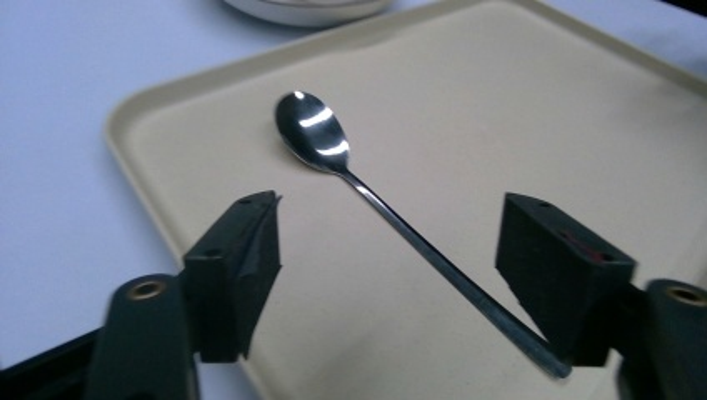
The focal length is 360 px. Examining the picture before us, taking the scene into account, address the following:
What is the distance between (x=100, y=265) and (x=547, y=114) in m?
0.280

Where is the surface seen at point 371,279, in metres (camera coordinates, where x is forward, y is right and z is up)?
(0.161, 0.008, -0.035)

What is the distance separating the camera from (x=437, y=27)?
1.025ft

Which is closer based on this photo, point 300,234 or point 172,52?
point 300,234

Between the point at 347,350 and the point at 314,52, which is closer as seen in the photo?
the point at 347,350

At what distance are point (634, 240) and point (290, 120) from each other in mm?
197

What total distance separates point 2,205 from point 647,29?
0.537 metres

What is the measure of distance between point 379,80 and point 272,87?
0.074m

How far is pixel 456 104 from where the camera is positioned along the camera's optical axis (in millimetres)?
249

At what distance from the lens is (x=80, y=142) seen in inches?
7.70

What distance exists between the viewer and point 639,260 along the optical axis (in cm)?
18.5

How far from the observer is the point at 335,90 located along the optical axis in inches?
9.53

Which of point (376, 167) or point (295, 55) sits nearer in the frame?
point (376, 167)

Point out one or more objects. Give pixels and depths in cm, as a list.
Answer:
- spoon (312, 129): 19.9 cm
- tray (516, 107): 25.5 cm

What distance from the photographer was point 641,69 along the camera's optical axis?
0.994 ft

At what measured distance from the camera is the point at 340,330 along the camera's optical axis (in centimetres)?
14.6

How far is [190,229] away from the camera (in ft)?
0.546

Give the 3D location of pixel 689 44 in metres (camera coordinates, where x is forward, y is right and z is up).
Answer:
(0.351, 0.327, 0.152)
